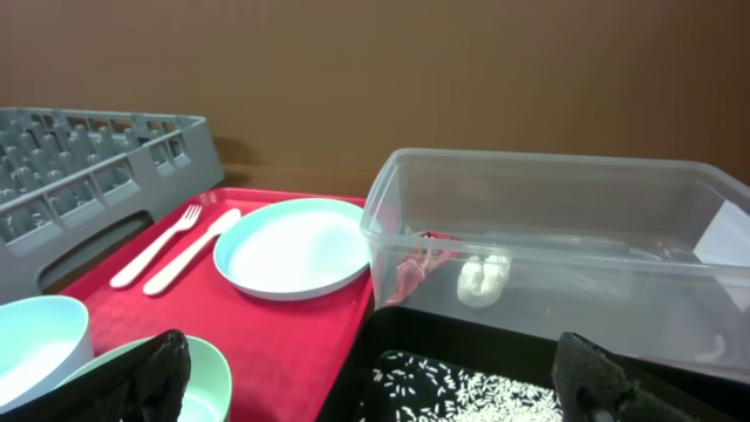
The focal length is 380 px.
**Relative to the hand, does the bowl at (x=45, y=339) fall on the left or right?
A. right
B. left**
B

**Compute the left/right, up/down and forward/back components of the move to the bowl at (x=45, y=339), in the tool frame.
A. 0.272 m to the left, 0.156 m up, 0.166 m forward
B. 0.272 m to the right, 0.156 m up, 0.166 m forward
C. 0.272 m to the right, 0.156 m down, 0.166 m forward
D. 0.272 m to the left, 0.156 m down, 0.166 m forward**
D

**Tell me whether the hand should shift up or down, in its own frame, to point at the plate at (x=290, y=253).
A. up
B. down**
B

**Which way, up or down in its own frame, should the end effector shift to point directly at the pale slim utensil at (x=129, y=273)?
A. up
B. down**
B

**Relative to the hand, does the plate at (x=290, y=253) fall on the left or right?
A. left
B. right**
A

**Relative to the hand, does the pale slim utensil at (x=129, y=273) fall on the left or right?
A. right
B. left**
B

